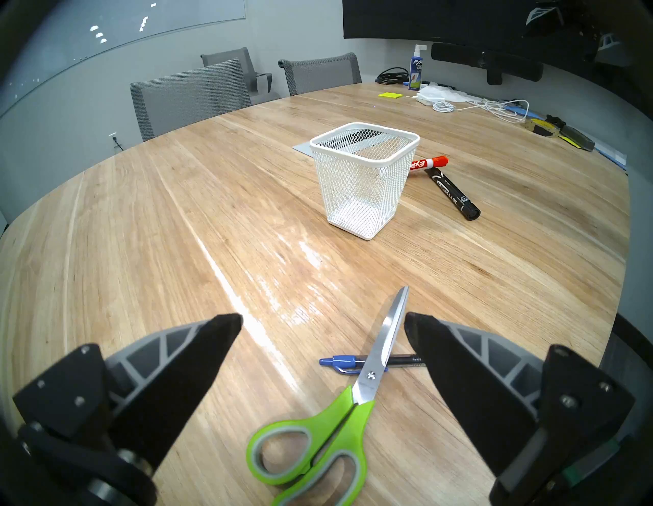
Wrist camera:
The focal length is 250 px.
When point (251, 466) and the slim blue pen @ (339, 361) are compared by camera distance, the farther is the slim blue pen @ (339, 361).
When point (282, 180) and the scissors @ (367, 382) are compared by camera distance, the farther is point (282, 180).
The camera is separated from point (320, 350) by 21.2 centimetres.
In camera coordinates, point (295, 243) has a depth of 31.2 centimetres.
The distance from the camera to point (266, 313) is 24.0 centimetres.
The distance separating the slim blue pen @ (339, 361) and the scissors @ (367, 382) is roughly 2.8 centimetres.
